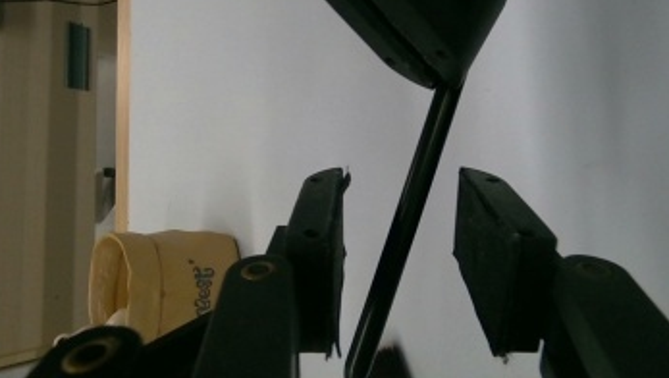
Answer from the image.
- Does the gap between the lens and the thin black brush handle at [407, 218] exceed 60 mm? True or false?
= True
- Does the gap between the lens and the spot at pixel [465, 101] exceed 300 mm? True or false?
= False
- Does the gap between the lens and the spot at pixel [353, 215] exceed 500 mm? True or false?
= False
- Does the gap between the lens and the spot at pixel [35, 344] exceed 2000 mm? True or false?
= False
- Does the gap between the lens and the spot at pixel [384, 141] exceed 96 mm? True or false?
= True
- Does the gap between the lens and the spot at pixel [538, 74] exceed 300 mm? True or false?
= False
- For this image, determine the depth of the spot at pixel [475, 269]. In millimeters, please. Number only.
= 88
